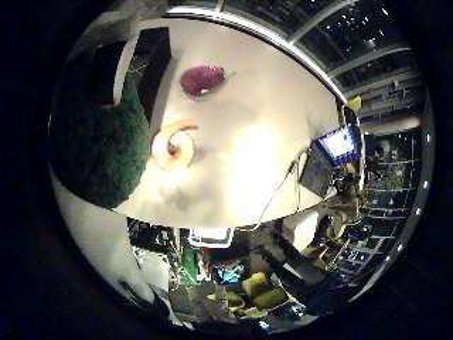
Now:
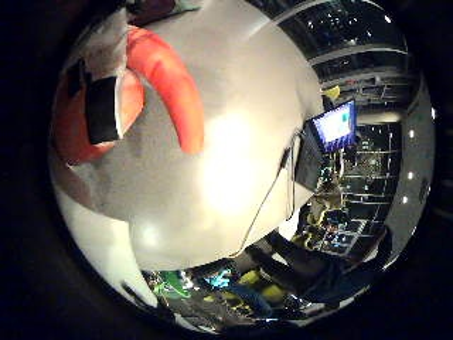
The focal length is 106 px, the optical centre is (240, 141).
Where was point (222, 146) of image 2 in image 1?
[255, 158]
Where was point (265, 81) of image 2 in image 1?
[280, 119]
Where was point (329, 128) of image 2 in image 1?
[333, 145]
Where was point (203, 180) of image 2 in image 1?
[245, 173]
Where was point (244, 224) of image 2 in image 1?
[262, 203]
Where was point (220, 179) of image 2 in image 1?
[252, 173]
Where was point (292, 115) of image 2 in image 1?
[300, 137]
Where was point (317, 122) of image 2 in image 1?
[323, 141]
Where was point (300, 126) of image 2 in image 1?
[308, 145]
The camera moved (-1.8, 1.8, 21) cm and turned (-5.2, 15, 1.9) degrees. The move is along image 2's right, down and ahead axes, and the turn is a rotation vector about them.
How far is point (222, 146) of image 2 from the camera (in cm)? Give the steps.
Match in image 1: (255, 158)
Lens distortion: small
Corrected for the turn = (255, 158) rotated by (5.2, -15, -1.9) degrees = (227, 148)
Disparity in x = 227 - 222 = 5 px, too small to triangulate
Depth by eye: about 18.2 cm
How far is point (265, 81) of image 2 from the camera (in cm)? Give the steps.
Match in image 1: (280, 119)
Lens distortion: too large to triangulate
Depth by eye: about 26.4 cm
